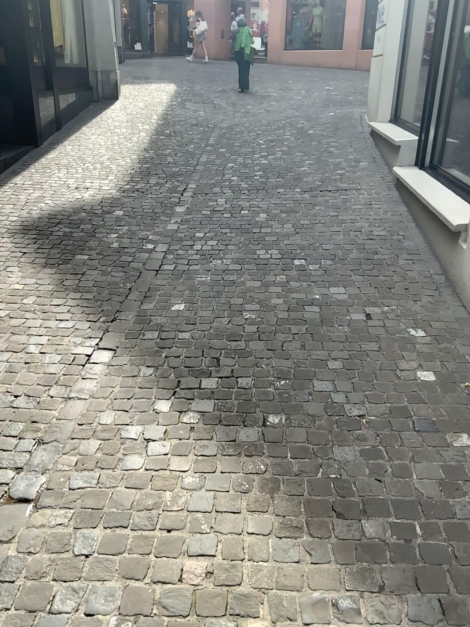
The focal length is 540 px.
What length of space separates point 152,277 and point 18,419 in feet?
5.71

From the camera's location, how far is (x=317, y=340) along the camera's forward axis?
10.3 ft

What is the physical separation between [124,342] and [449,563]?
204 centimetres

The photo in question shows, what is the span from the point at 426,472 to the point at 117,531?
119 centimetres

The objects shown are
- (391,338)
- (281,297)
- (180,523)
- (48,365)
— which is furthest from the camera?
(281,297)

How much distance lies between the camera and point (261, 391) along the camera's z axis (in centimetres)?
270

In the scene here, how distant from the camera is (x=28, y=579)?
1.72 metres

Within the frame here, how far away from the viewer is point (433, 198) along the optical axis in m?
4.30

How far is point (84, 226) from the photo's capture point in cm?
495

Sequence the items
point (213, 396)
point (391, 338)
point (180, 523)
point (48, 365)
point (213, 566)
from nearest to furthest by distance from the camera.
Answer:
point (213, 566), point (180, 523), point (213, 396), point (48, 365), point (391, 338)

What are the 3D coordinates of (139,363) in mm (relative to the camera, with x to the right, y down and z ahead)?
(-519, 272, 2946)

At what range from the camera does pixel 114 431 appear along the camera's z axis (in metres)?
2.40

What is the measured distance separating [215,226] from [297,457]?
10.0ft

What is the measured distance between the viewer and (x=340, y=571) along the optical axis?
68.0 inches

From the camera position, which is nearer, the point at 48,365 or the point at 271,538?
the point at 271,538

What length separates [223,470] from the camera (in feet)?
7.09

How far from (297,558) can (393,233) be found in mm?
3452

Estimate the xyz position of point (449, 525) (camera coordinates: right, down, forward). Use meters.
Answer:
(0.74, 0.74, 1.88)

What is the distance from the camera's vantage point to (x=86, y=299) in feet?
12.0

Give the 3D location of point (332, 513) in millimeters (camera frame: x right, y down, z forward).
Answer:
(351, 717, 1947)

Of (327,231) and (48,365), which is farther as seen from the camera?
(327,231)

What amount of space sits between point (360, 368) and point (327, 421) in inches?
20.5

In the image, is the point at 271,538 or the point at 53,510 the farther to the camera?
the point at 53,510
